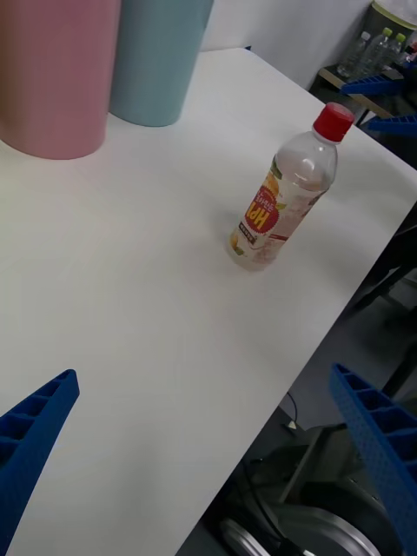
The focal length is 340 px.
How far does pixel column 144, row 430 lie from the point of view of this shot?
=> 0.278 meters.
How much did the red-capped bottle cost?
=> Can't tell from the photo.
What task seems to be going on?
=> The gripper seems to be approaching a bottle on the table to pick it up.
Say the depth of pixel column 226, row 273.
=> 0.409 meters.
Could you estimate how much farther pixel column 370, row 334 is from the camera than the bottle at column 283, row 202?
=> 1.243 meters.
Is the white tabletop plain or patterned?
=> Plain
Determine whether pixel column 331, row 14 or pixel column 260, row 145 is closer to the camera.
=> Pixel column 260, row 145.
